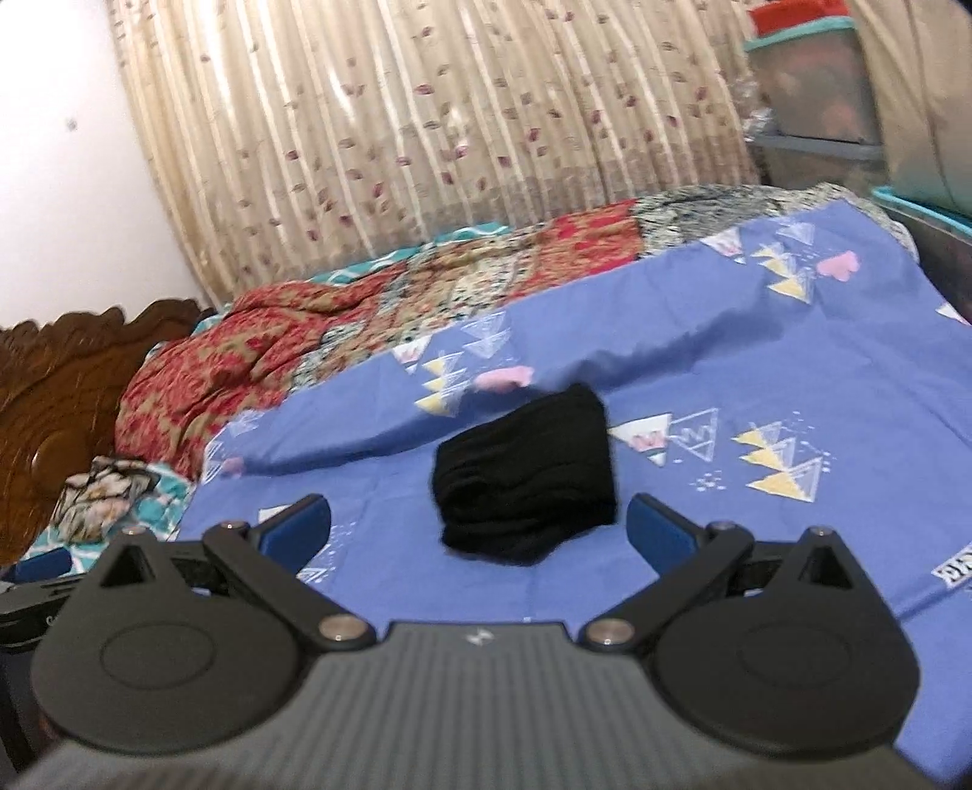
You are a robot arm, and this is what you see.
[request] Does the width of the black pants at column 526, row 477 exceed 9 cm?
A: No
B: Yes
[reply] B
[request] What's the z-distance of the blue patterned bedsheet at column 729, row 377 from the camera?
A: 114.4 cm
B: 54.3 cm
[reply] B
